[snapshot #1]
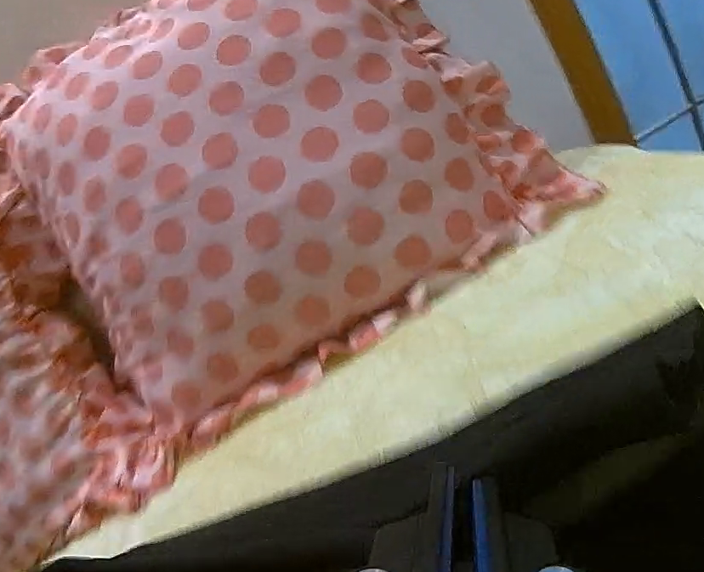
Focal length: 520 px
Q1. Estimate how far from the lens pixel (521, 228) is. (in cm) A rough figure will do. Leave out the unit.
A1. 39

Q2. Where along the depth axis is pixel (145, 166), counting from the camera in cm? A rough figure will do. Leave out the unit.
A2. 39

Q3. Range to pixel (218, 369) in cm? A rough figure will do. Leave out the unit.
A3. 41

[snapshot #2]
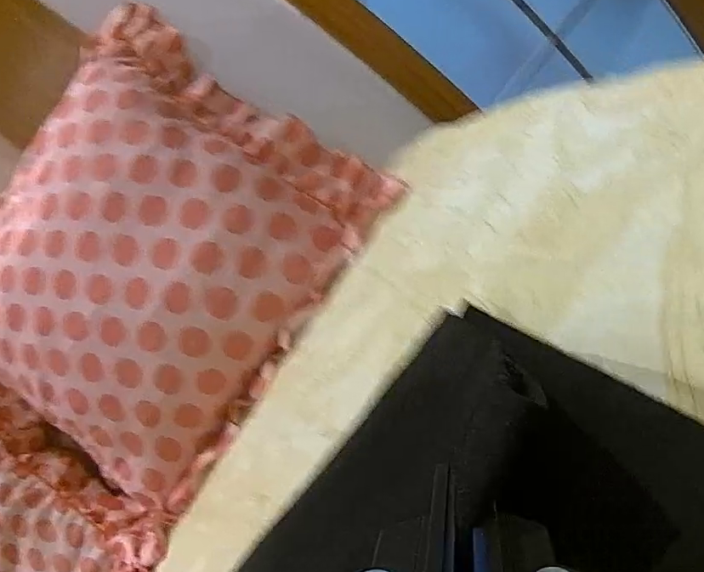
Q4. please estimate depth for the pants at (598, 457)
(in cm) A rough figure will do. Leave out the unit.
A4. 12

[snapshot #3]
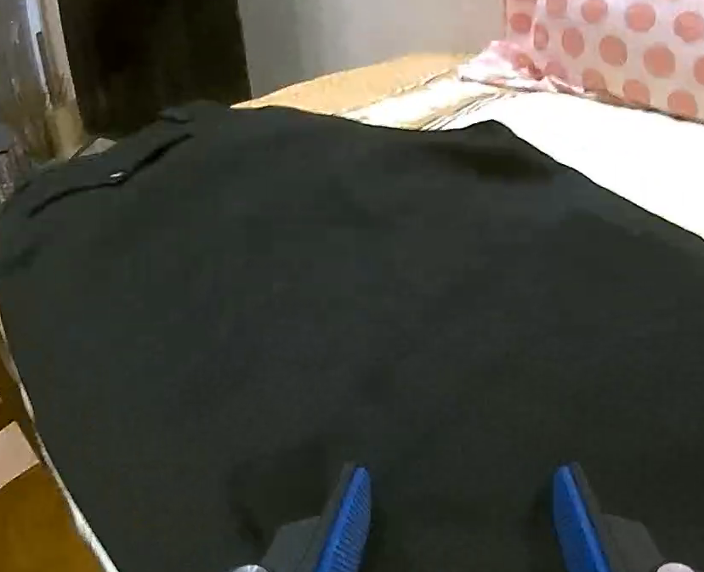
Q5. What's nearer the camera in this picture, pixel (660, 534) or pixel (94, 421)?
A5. pixel (660, 534)

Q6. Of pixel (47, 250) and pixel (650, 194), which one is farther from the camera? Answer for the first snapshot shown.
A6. pixel (47, 250)

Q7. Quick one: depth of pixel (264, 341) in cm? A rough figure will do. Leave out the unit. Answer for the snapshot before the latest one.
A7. 47

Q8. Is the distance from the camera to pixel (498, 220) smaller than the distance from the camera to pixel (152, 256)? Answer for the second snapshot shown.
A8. Yep

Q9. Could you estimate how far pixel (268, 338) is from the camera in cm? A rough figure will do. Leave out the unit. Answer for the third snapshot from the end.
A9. 40

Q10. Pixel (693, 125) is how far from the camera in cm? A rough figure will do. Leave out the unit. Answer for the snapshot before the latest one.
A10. 18

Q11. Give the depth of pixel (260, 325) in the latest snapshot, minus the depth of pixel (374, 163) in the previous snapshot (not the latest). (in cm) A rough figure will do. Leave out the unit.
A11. -51

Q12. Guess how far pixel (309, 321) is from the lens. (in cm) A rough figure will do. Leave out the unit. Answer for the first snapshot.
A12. 40

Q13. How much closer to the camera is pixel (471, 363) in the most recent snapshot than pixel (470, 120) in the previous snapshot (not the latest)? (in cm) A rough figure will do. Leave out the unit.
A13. 28

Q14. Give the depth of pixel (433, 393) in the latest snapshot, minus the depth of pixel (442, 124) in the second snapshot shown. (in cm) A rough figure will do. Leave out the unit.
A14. -56

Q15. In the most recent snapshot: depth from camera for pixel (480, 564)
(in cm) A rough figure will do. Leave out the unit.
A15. 10

